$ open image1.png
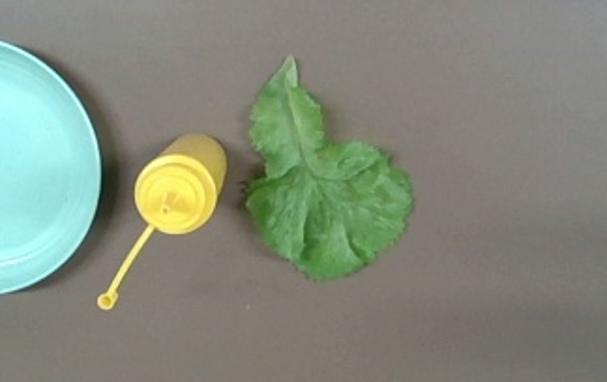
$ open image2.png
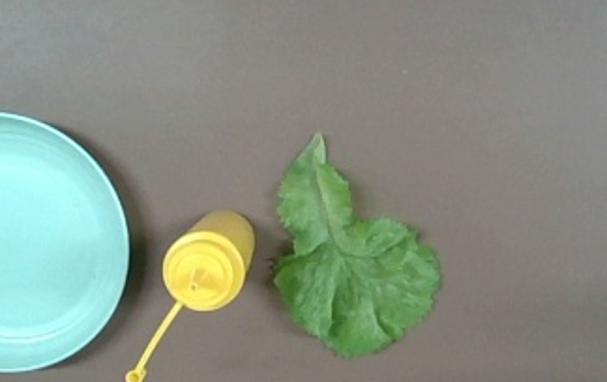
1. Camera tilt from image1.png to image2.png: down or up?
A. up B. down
A
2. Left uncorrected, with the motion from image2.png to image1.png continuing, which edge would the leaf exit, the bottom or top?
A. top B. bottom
A
